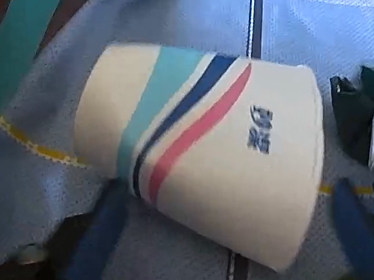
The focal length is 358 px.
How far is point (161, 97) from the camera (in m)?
0.12
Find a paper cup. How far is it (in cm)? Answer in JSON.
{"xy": [206, 153], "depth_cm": 10.9}
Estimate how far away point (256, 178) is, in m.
0.11
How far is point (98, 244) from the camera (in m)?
0.09
